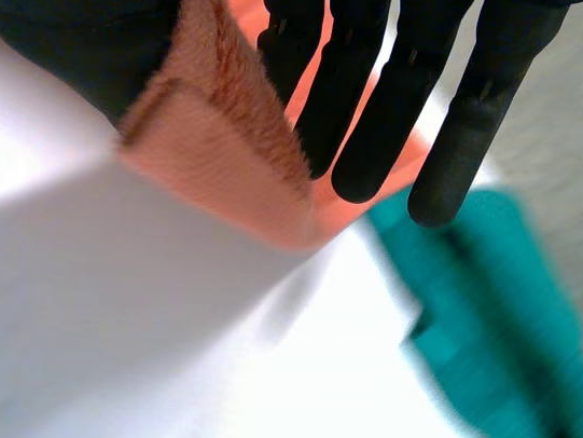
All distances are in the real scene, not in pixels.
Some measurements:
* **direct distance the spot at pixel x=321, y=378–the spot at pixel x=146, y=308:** 8.9 cm
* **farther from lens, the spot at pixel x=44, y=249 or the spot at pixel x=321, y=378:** The spot at pixel x=321, y=378
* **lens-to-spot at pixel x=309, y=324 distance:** 21.0 cm
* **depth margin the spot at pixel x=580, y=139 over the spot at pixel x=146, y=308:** 37.0 cm
